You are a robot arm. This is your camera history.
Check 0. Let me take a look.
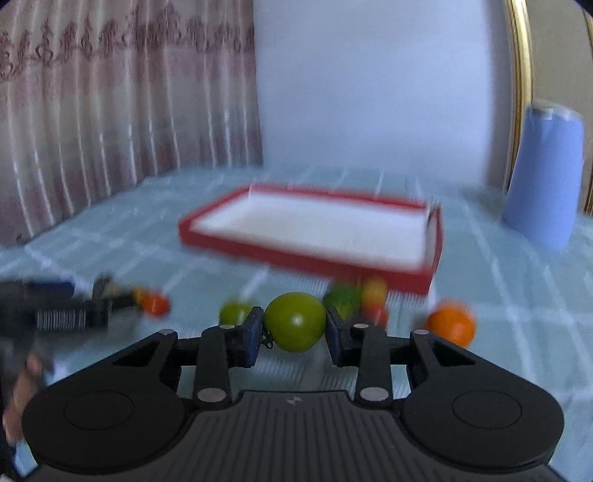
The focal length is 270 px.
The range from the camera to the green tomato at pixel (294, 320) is 125mm.
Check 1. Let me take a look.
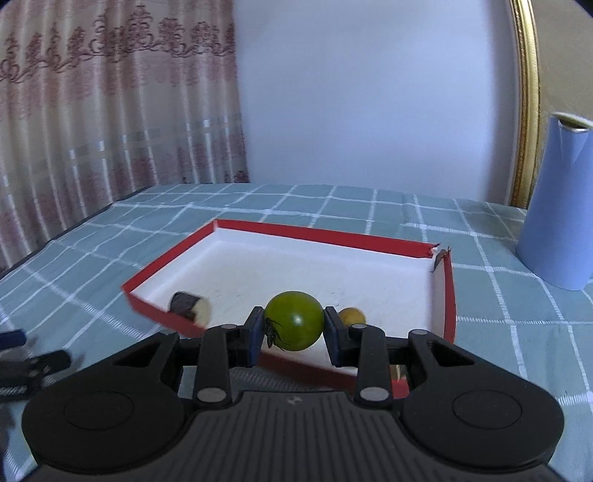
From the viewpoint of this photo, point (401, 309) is 253mm away.
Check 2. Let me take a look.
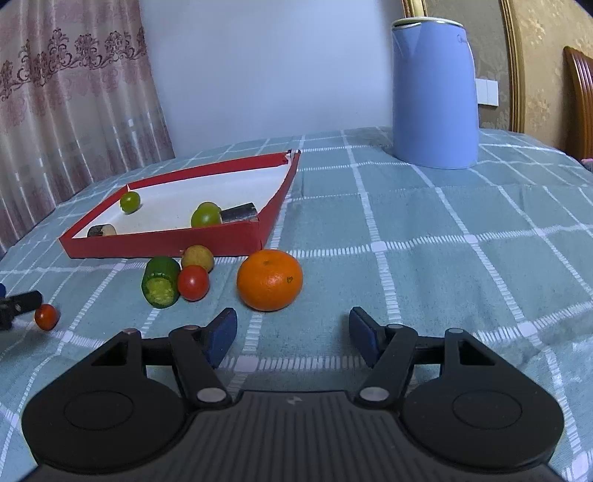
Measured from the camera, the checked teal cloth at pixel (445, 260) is 191mm away.
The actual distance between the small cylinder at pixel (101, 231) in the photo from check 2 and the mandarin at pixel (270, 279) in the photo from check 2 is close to 238mm.
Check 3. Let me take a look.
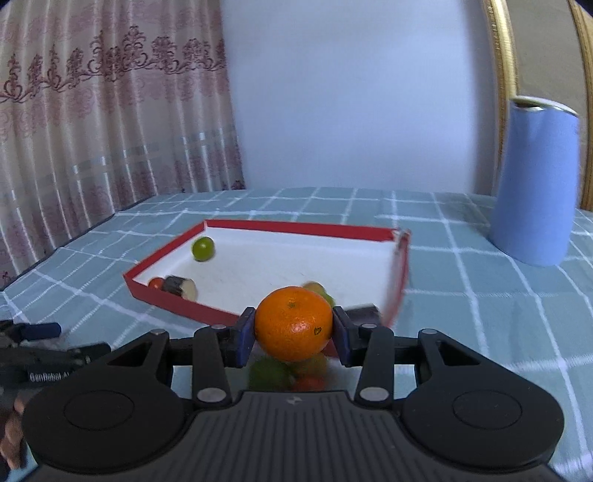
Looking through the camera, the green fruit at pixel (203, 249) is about 369mm away.
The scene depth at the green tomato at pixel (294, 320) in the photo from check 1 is 123mm.
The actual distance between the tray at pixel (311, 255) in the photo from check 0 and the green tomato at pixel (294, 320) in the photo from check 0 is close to 148mm.
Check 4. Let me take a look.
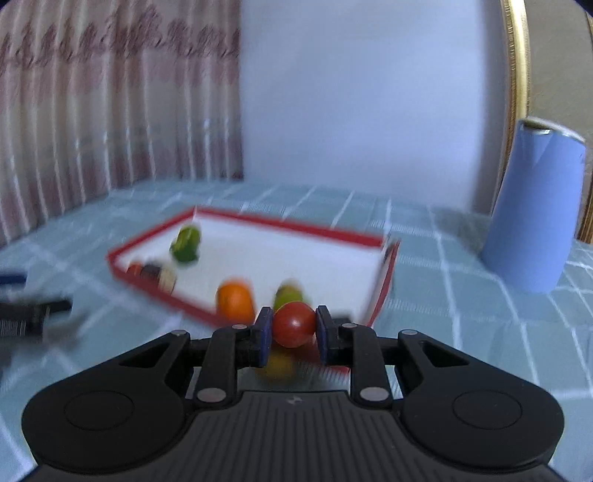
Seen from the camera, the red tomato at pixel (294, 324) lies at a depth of 123mm.
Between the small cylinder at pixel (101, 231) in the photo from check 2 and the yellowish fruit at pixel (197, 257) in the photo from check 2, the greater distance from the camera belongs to the small cylinder.
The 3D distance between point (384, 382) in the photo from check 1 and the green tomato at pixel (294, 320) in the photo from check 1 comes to 66mm.
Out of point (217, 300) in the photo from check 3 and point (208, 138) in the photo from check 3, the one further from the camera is point (208, 138) in the photo from check 3.
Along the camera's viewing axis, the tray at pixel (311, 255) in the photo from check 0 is 269mm out.
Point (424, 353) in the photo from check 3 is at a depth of 73mm.
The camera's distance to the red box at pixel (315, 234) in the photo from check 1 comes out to 347mm.
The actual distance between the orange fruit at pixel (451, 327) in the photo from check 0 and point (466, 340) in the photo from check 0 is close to 18mm.
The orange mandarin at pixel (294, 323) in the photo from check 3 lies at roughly 110mm from the camera.
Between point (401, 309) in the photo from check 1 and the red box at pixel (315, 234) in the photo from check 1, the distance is 144mm.
